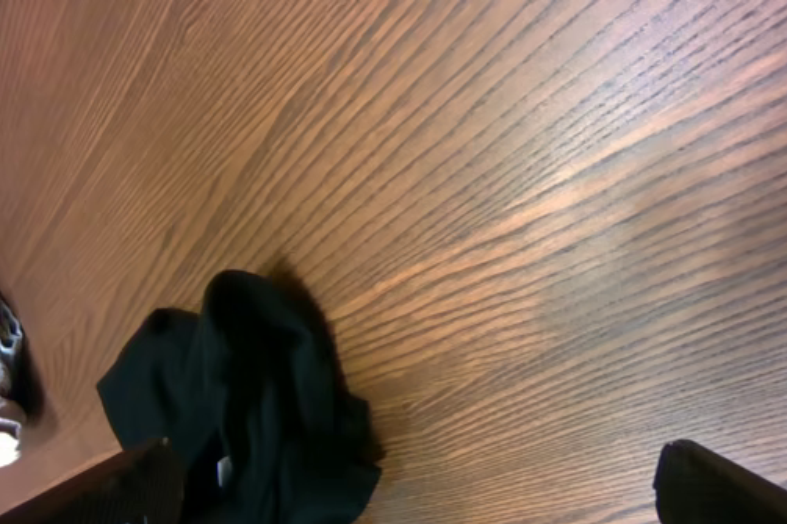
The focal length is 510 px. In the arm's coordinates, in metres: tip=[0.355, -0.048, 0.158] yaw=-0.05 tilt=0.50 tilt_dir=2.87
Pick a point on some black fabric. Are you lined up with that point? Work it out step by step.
Black fabric: pixel (222, 382)
Where the gripper would land: (591, 254)
Offset right in the image ≈ -0.190 m
Offset up in the image ≈ -0.090 m
Image right, in the arm's axes = (cos(yaw), sin(yaw)) = (cos(-0.05), sin(-0.05)) = (0.999, -0.050)
Image up, in the arm's axes = (-sin(yaw), cos(yaw)) = (0.050, 0.999)
Move = offset right · image right + offset up · image up = -0.190 · (0.999, -0.050) + (-0.090) · (0.050, 0.999) = (-0.194, -0.080) m
Goal = tip + move = (0.355, -0.048) + (-0.194, -0.080) = (0.161, -0.128) m
Distance to move = √((-0.194)² + (-0.080)²) = 0.210 m
Lined up (within 0.02 m)? 0.210 ≥ 0.02, so no
